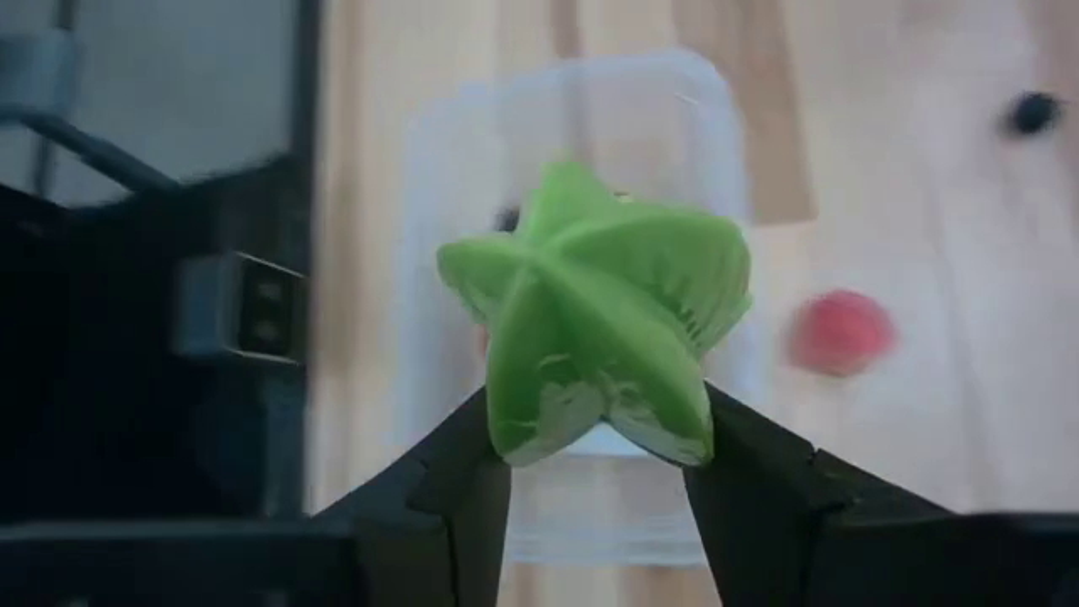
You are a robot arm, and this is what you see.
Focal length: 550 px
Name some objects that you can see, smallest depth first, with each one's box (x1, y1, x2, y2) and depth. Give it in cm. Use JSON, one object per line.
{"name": "red strawberry toy", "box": [791, 290, 897, 376], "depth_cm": 19.1}
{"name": "small black object", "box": [1008, 93, 1062, 135], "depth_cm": 20.3}
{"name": "clear plastic container", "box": [393, 49, 764, 565], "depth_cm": 24.3}
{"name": "small black object", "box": [496, 207, 519, 233], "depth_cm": 25.2}

